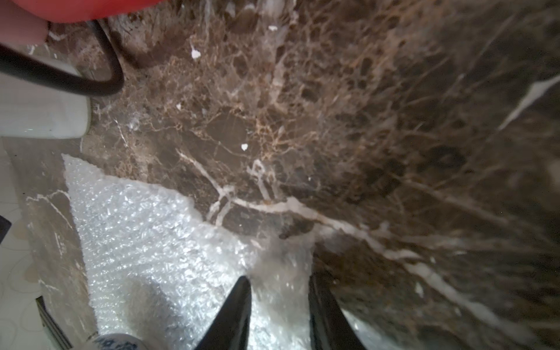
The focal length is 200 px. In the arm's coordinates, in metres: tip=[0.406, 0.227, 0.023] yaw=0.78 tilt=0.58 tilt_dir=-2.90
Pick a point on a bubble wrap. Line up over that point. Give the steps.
Bubble wrap: at (166, 264)
Spot straight below the gripper: (288, 273)
Gap right in the picture ≈ -0.110 m
Gap up in the picture ≈ -0.030 m, after correcting for the viewing angle (in raw pixels, the point is above the landing spot)
Picture right, in the arm's axes = (cos(yaw), sin(yaw)) = (cos(0.78), sin(0.78)) = (0.711, 0.703)
Picture up, in the arm's axes = (-sin(yaw), cos(yaw)) = (-0.703, 0.711)
Move = gap right × picture right + gap up × picture up = -0.110 × (0.711, 0.703) + (-0.030) × (-0.703, 0.711) = (-0.057, -0.099) m
Goal = tip + move = (0.406, 0.227) + (-0.057, -0.099) = (0.349, 0.128) m
Length of the move = √((-0.057)² + (-0.099)²) = 0.114 m
Lined up already (within 0.02 m)? 0.114 ≥ 0.02, so no
